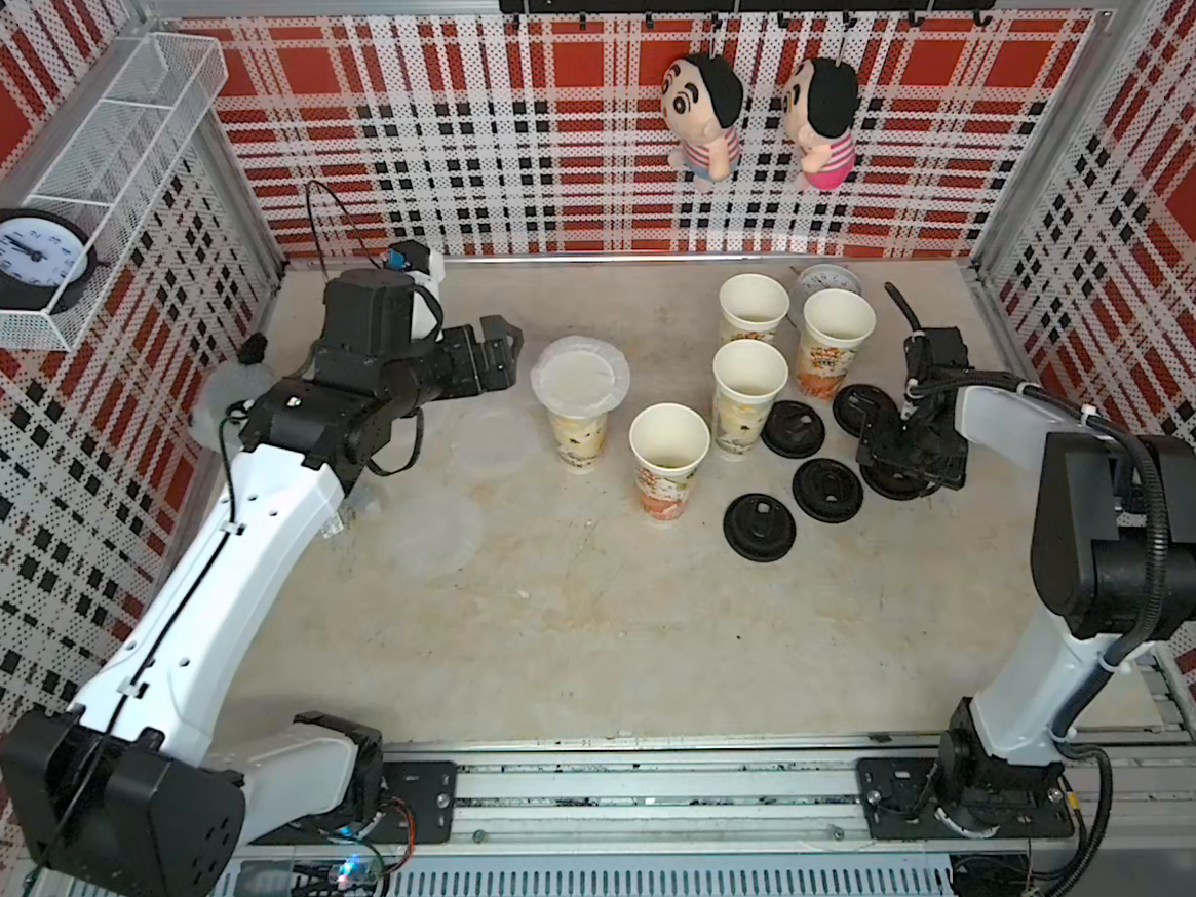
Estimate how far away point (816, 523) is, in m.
0.946
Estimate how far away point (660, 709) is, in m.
0.814
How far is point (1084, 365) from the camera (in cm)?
104.2
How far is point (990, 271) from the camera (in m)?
1.256
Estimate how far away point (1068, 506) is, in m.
0.514
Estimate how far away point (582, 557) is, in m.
0.919
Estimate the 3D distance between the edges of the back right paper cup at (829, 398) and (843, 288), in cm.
15.2
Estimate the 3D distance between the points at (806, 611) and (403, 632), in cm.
46.9
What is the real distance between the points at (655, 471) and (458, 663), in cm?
31.2
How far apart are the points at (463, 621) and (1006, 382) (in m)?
0.635
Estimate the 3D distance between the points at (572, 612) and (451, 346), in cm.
38.8
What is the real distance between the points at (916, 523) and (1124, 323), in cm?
37.0
